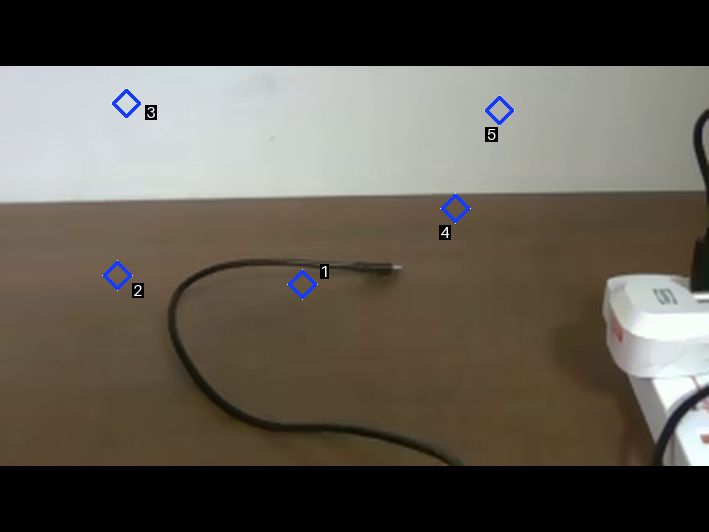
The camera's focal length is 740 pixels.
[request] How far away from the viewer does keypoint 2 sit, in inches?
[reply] 20.8 inches
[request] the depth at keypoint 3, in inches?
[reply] 23.8 inches
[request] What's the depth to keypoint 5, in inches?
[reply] 23.3 inches
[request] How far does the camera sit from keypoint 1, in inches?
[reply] 19.7 inches
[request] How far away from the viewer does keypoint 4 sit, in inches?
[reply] 23.8 inches
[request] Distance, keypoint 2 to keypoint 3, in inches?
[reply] 6.2 inches
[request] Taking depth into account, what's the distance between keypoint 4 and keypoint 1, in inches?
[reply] 6.6 inches
